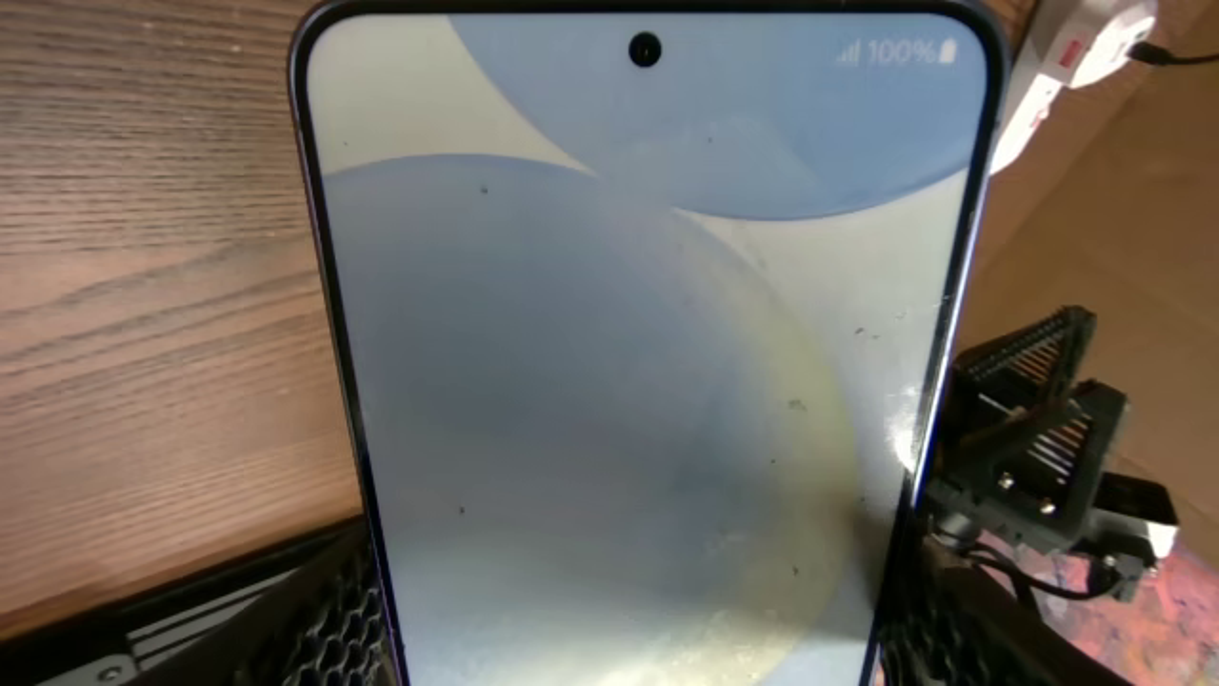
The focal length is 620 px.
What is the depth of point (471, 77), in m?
0.068
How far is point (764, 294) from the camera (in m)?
0.076
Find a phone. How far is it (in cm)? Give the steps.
Location: (644, 191)
Edges: (336, 343), (947, 343)
Size in the image = 947 - 336 = 611 px
Actual size ≈ 7.7 cm
Distance from the camera = focal length * actual size / size in the image = 620 * 7.7 / 611 = 7.8 cm
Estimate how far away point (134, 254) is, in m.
0.197
